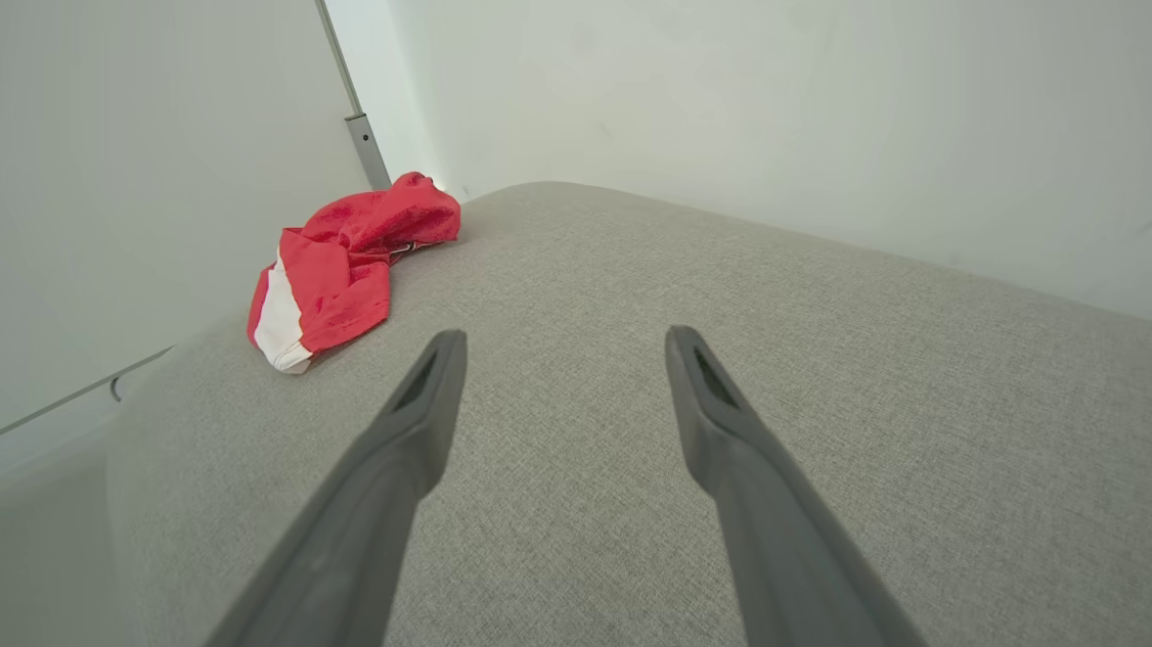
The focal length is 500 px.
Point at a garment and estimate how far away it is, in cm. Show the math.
Location: (344, 265)
Edge pixels: (247, 327), (456, 201)
Apparent span = sqrt((456 - 247)**2 + (327 - 201)**2) = 244 px
True span ~ 20.4 cm
Distance = focal length * true span / apparent span = 500 * 20.4 / 244 = 41.8 cm
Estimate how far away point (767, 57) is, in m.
0.520
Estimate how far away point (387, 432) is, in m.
0.082
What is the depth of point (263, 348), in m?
0.371
